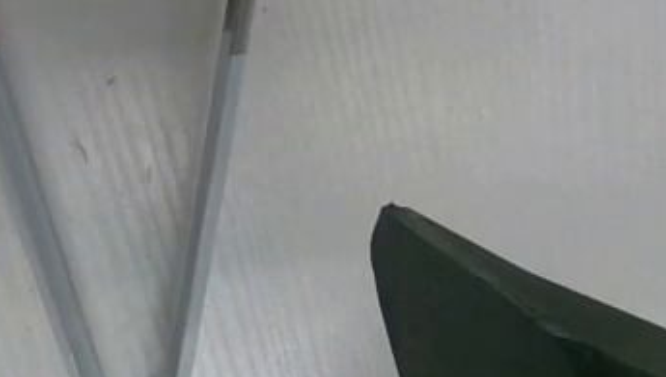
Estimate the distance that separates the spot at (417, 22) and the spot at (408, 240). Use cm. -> around 8.9 cm
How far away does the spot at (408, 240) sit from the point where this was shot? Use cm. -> around 14.4 cm
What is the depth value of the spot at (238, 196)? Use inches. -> around 8.9 in
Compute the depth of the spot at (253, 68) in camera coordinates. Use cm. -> around 21.2 cm
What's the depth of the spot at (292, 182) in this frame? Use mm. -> around 227 mm
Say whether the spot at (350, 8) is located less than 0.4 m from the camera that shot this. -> yes
